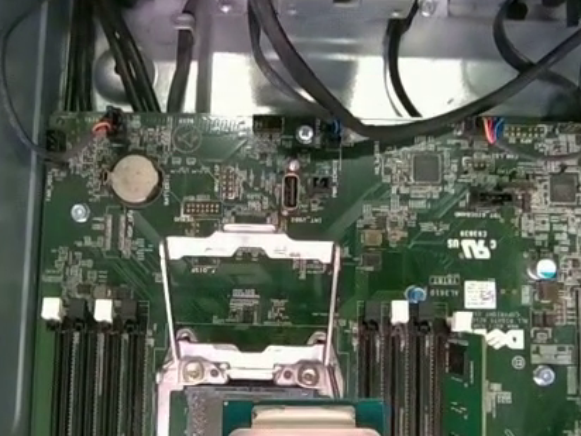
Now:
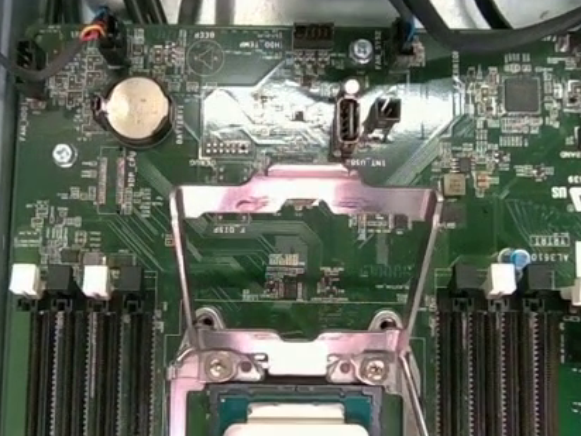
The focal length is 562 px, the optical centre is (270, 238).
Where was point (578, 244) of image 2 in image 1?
[467, 283]
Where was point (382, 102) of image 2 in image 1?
[316, 178]
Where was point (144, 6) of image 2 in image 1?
[141, 92]
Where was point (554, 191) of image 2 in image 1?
[449, 242]
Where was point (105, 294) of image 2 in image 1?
[110, 319]
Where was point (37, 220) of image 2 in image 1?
[59, 262]
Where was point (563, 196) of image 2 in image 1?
[456, 246]
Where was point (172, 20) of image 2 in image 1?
[163, 103]
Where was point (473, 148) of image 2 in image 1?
[388, 209]
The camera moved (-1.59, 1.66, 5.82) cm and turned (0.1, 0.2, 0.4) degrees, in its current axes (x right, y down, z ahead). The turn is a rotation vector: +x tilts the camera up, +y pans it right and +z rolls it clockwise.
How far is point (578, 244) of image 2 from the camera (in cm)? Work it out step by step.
In image 1: (467, 283)
Lens distortion: small
With the camera's turn undone = (467, 283) rotated by (-0.1, -0.2, -0.4) degrees = (465, 283)
Parallax in x = 465 - 578 = -113 px
Pixels from centre = 465 - 270 = 195 px
Depth = (focal length × move right - pixels from centre × move ahead) / parallax = (562 × (-1.59) - 195 × 5.82) / (-113) = (-893.58 - 1134.9) / (-113) = -2028.48 / (-113) = 18.0 cm
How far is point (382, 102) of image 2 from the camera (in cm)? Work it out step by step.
In image 1: (316, 178)
Lens distortion: small
With the camera's turn undone = (316, 178) rotated by (-0.1, -0.2, -0.4) degrees = (314, 179)
Parallax in y = 179 - 102 = 77 px
Pixels from centre = 179 - 238 = -59 px
Depth = (focal length × move down - pixels from centre × move ahead) / parallax = (562 × 1.66 - (-59) × 5.82) / 77 = (932.92 - (-343.38)) / 77 = 1276.3 / 77 = 16.6 cm
